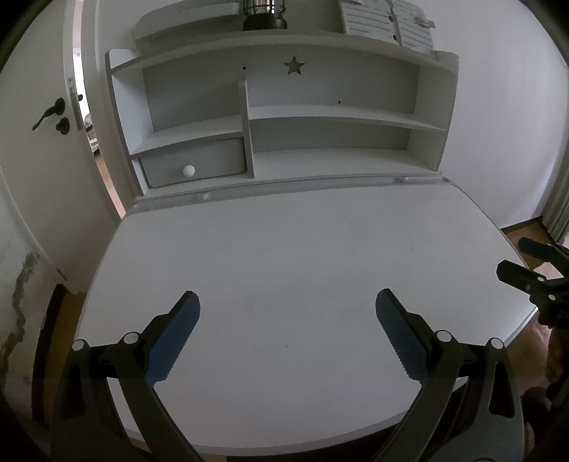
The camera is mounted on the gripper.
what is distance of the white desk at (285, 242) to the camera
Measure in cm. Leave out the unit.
30.2
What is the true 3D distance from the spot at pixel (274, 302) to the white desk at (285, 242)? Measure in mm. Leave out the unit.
95
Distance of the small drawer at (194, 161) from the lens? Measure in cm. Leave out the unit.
40.4
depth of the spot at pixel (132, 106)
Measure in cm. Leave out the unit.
32.8
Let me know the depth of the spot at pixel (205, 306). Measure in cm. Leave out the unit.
22.7
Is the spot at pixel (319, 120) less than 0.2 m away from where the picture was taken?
no
